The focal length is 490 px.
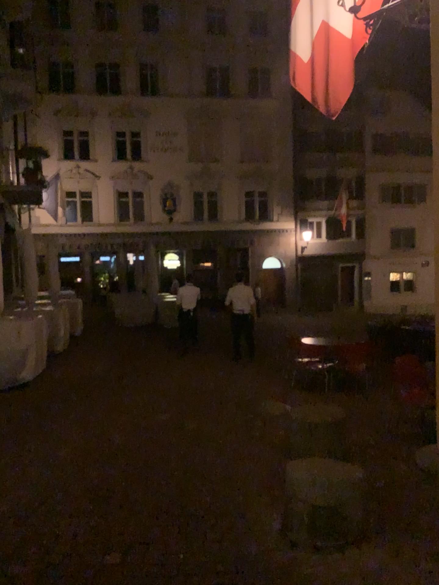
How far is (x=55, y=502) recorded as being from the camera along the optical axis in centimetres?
340

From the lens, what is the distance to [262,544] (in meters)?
2.94

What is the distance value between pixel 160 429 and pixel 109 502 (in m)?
1.42

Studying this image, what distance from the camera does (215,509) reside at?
3.37 m

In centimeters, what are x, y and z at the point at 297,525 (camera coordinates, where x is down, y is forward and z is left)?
(142, 290, -47)

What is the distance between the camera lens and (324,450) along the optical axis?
13.3 ft

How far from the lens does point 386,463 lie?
159 inches

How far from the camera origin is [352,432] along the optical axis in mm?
4539

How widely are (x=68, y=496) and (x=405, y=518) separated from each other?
231 cm

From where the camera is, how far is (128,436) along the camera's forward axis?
4.64 m

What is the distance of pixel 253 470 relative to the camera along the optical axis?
4.01 m

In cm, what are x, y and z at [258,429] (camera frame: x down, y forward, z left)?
(142, 484, -39)

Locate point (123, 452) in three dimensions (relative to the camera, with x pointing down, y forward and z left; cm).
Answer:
(146, 429, 84)

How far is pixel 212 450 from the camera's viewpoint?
4.40 m
